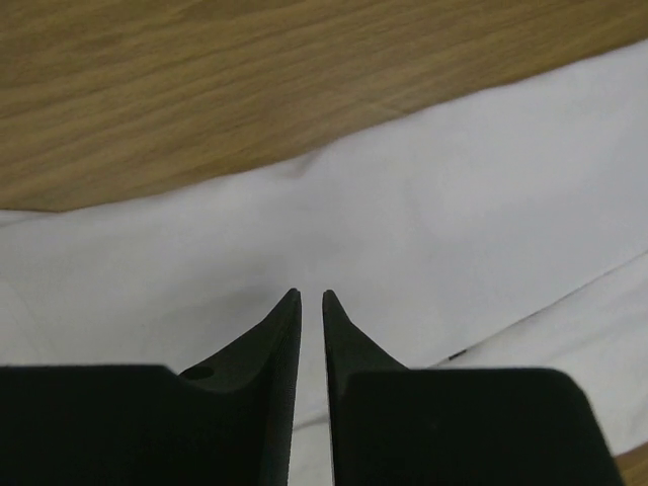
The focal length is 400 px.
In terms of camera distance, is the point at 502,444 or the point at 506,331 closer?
the point at 502,444

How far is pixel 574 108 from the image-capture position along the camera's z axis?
20.8 centimetres

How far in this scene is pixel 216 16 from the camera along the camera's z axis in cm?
16.6

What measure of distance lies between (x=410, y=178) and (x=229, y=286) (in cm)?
10.0

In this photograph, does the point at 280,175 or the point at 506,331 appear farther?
the point at 506,331

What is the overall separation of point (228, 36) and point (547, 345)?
0.227m

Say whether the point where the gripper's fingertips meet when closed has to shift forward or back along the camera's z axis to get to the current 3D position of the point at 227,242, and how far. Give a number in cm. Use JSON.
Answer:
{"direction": "forward", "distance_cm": 2.8}

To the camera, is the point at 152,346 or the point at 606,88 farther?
the point at 606,88

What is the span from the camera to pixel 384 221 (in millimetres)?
193

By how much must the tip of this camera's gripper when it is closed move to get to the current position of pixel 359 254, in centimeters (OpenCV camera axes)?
(2.2, -1.5, 4.3)

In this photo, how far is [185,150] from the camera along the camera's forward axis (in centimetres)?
16.9

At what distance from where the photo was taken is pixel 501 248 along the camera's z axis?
0.209 m

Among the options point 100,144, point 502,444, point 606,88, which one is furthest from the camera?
point 606,88

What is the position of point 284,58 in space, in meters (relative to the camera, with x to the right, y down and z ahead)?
(-0.019, -0.084, 0.174)

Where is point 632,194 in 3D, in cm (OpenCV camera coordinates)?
(17.4, -3.0, 22.3)

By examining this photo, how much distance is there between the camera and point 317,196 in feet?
0.603

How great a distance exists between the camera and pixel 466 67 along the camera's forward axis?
193 millimetres

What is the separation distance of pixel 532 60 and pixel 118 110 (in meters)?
0.198

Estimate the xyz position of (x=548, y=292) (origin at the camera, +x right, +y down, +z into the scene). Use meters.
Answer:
(0.123, 0.024, 0.218)

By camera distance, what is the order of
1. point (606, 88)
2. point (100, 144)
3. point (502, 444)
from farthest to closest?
point (606, 88) → point (100, 144) → point (502, 444)

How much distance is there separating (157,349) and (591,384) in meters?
0.240

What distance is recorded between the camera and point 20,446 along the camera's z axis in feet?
0.097

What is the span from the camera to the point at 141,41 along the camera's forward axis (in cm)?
16.0

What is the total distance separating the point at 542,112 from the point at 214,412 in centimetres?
22.1

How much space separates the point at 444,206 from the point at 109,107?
157mm

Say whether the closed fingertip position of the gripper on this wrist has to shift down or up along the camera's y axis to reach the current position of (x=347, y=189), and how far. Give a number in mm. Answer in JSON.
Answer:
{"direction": "up", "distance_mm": 46}

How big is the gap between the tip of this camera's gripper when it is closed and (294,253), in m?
0.040
